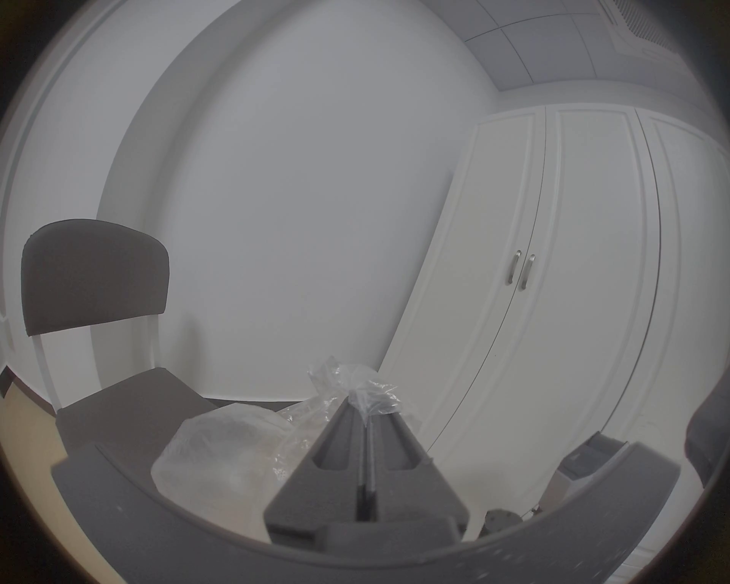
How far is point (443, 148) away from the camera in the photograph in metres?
0.93

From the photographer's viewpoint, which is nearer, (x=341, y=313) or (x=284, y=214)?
(x=284, y=214)

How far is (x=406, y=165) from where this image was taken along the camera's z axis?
85.2cm

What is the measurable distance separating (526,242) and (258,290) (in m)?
0.95

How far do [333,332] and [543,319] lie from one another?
2.742 feet

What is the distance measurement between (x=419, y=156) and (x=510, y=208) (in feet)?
1.89

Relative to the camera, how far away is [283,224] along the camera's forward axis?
68.2 cm

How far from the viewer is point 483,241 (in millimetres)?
612

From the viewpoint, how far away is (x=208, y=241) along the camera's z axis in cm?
56.2

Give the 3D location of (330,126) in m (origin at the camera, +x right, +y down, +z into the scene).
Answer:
(-0.139, -0.661, 0.632)

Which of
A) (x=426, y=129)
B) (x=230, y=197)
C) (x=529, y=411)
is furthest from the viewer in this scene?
(x=426, y=129)

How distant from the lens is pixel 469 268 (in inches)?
25.29

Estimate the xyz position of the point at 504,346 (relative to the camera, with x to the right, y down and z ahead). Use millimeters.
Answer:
(410, 159, 492)

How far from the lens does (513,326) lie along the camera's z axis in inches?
19.02

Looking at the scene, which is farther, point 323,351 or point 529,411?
point 323,351

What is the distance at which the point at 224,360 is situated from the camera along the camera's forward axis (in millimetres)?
700

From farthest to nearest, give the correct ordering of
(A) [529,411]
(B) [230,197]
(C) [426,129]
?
(C) [426,129] → (B) [230,197] → (A) [529,411]

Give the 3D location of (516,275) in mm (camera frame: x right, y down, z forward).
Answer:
(459, -53, 502)

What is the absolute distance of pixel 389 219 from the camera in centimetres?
90.1

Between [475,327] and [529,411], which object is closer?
[529,411]

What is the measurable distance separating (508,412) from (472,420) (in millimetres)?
119

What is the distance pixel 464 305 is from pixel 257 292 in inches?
30.10

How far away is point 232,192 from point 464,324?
0.92m
